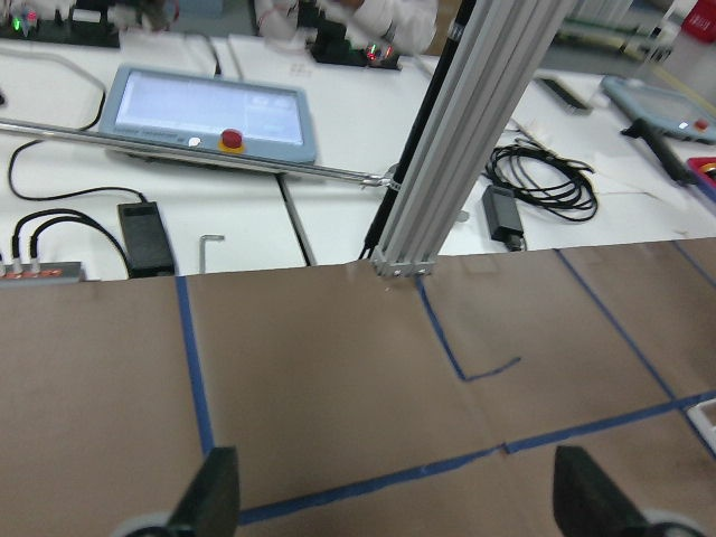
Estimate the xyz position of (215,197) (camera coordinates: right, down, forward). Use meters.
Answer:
(-0.195, -0.098, 0.695)

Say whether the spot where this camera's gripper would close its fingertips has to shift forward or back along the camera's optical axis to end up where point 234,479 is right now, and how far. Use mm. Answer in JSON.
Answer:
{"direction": "back", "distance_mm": 18}

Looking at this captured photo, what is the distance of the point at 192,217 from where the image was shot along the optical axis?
2.167 feet

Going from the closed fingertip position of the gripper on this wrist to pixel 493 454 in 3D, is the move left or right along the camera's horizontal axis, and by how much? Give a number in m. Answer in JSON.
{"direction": "right", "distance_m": 0.108}

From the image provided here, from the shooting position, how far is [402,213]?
1.686 ft

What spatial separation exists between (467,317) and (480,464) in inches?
6.55

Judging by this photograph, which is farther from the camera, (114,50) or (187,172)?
(114,50)

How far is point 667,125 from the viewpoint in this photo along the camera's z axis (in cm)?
122.9

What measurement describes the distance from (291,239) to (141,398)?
1.019ft

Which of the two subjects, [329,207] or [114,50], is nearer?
[329,207]

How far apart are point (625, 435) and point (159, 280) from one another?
19.16 inches

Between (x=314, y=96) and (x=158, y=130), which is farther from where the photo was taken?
(x=314, y=96)

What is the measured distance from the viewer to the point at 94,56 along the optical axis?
0.844 metres

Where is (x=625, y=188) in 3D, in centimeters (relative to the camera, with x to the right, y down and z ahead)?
(53.1, -16.5, 103.9)

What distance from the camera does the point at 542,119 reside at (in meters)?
1.161

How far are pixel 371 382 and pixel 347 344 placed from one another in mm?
45

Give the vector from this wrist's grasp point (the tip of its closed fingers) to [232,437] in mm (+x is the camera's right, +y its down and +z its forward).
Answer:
(-115, 77, 255)

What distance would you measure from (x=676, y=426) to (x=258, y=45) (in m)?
0.957

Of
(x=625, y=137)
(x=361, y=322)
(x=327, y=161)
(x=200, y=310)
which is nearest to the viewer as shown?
(x=200, y=310)

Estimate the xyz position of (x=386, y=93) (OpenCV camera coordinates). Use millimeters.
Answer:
(52, -357, 1045)

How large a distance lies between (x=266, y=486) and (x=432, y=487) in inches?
5.40

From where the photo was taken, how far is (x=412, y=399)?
0.483 metres

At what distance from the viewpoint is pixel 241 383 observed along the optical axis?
449 millimetres

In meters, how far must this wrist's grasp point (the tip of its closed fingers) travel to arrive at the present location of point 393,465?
0.296

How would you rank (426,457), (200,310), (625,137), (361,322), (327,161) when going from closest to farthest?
(426,457) < (200,310) < (361,322) < (327,161) < (625,137)

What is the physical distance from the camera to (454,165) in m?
0.469

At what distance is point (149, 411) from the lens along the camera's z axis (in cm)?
41.2
